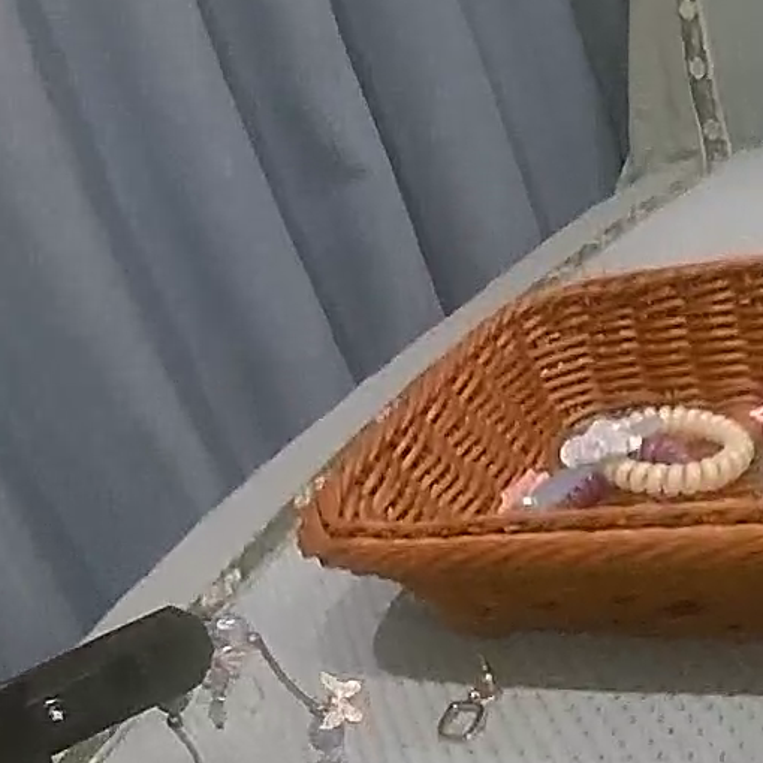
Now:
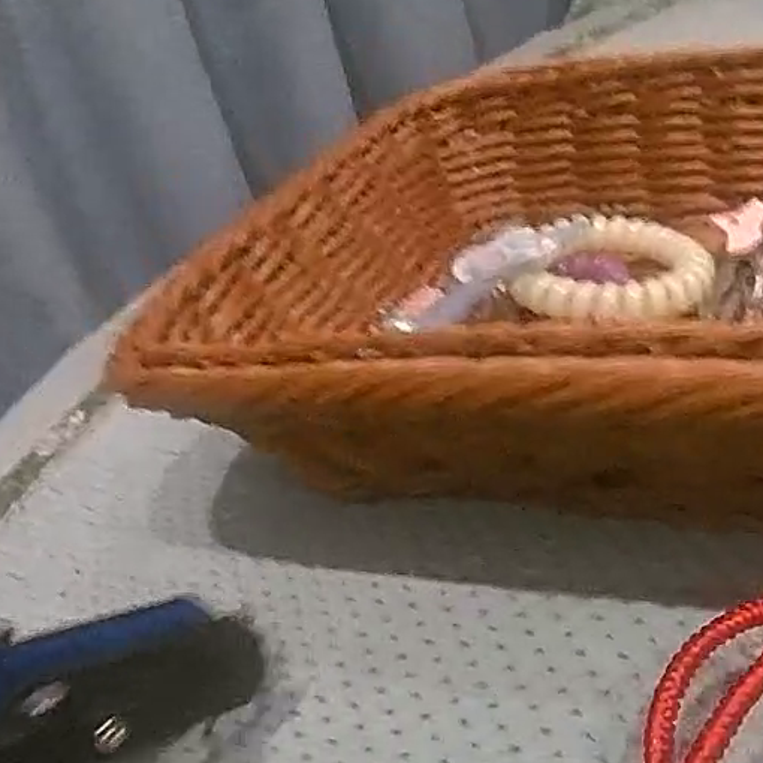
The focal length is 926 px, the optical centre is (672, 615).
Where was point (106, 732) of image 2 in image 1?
moved
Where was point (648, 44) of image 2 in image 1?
[692, 233]
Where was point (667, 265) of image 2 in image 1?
[718, 445]
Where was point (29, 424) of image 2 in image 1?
[190, 574]
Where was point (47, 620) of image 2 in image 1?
[239, 731]
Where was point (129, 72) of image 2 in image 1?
[233, 260]
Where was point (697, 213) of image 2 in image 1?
[740, 395]
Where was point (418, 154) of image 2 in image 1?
[515, 356]
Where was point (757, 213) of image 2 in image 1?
out of view
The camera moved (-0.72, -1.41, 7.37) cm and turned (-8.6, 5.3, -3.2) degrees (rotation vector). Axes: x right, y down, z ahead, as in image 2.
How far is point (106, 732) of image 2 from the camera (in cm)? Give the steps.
Match in image 1: it moved, so can't triangulate
Estimated depth ≈ 12.9 cm
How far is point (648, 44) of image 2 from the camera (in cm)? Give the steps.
Match in image 1: (692, 233)
Lens distortion: too large to triangulate
Estimated depth ≈ 62.6 cm
